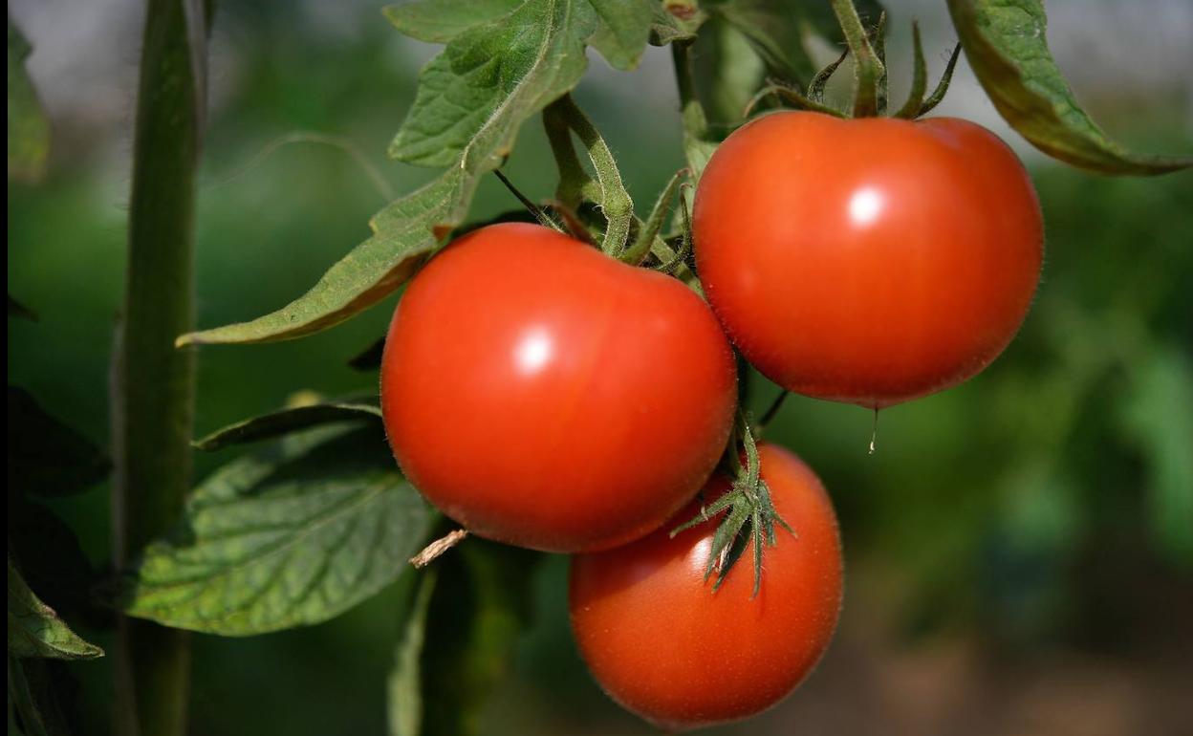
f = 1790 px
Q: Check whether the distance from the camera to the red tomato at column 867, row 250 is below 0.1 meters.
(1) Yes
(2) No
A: 2
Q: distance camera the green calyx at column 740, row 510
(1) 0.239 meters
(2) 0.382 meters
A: 2
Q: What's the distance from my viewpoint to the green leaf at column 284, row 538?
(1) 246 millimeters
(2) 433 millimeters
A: 2
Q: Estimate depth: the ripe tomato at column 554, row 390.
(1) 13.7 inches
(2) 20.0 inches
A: 1
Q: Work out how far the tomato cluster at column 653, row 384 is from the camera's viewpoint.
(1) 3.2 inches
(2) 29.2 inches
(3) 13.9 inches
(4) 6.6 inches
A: 3
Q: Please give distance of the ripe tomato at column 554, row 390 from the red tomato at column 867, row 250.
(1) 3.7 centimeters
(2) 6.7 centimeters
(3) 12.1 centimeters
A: 2
